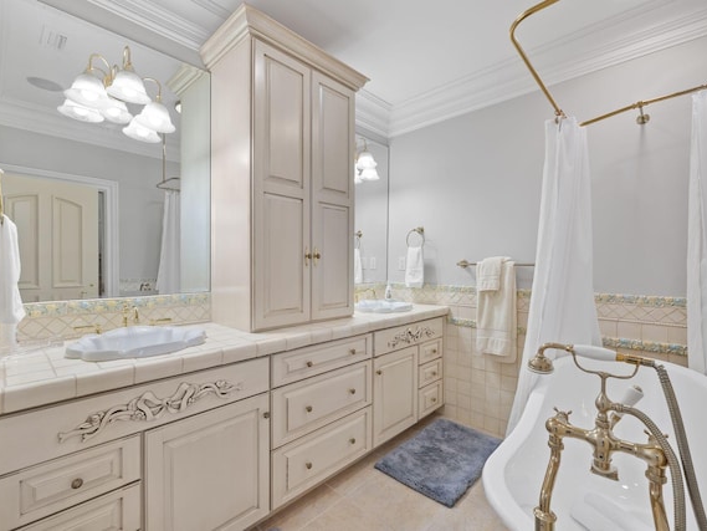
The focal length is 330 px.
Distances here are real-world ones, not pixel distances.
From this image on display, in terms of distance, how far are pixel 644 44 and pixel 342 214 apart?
78.4 inches

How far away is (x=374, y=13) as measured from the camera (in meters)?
1.83

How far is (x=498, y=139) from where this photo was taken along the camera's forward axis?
2.48 metres

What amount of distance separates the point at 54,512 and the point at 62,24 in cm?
194

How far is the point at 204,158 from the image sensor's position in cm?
189

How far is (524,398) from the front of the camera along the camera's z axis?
1.84 meters

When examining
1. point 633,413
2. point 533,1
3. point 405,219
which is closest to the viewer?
point 633,413

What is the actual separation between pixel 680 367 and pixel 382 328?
1.47m

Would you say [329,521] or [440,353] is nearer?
[329,521]

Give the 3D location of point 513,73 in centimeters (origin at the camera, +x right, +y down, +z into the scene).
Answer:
(112, -134, 235)

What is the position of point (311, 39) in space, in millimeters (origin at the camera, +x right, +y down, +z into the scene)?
(-263, -1392, 2029)

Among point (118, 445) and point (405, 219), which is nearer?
point (118, 445)

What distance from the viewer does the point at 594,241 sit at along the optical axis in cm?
211

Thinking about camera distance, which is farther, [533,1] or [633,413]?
[533,1]

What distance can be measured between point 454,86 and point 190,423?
2756mm

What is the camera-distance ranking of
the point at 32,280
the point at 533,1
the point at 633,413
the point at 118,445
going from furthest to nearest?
the point at 533,1 → the point at 32,280 → the point at 118,445 → the point at 633,413

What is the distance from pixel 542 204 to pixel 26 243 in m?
2.55

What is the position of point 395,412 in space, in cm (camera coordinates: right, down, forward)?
(28, 97, 219)

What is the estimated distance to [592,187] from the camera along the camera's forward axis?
2.12m

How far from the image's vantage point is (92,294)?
5.05 ft

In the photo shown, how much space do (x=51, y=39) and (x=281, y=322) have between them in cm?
166

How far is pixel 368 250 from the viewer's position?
3.00 metres

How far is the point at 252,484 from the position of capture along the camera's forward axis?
143cm
